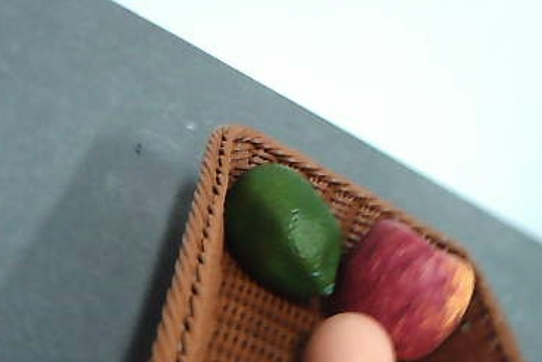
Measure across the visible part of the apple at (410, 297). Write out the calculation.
Physical span ≈ 7.0 cm
Endpoints: (347, 259), (458, 326)
Span in the image = √((458 − 347)² + (326 − 259)²) = 130 px
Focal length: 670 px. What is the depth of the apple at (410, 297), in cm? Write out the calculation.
Distance from the camera = focal length × physical span / span in the image = 670 × 7.0 / 130 = 36.1 cm
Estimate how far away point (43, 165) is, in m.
0.383
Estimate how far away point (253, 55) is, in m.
0.704
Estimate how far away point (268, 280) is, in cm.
36.9
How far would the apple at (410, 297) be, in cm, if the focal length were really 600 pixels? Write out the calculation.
Distance from the camera = focal length × physical span / span in the image = 600 × 7.0 / 130 = 32.3 cm
